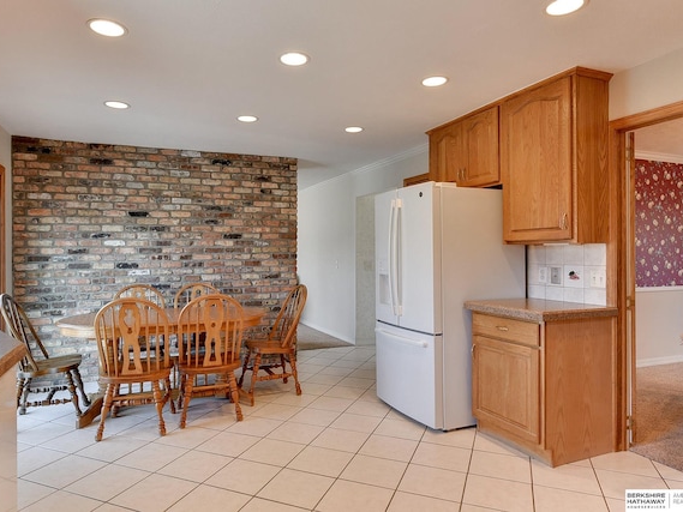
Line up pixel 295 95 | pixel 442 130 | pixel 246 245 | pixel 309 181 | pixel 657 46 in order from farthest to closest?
1. pixel 309 181
2. pixel 246 245
3. pixel 442 130
4. pixel 295 95
5. pixel 657 46

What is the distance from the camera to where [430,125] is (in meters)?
3.77

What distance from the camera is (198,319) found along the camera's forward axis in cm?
311

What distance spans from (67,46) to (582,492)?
340 cm

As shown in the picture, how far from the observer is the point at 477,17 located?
2.05 m

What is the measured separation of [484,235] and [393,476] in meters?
1.68

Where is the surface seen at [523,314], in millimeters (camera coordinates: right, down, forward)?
(1042, 337, 2649)

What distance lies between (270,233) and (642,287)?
4037 millimetres

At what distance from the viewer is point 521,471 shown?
2522 mm

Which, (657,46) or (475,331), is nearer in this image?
(657,46)

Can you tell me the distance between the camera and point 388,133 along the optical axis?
4.03m

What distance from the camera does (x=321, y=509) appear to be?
6.99 ft

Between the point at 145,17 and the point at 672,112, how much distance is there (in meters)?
2.68

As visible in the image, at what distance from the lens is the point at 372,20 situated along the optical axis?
6.76 feet

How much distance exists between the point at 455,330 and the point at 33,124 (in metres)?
3.69

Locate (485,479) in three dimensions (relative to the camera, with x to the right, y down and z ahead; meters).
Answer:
(0.76, 1.18, 2.43)

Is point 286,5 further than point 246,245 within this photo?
No

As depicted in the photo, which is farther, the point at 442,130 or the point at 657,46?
the point at 442,130

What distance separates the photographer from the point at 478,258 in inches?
125

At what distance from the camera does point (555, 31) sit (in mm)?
2204

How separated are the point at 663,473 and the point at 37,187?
5.16 metres

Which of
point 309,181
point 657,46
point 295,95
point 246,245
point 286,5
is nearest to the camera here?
point 286,5

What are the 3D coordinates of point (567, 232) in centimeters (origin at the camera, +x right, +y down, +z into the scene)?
(132, -14, 271)
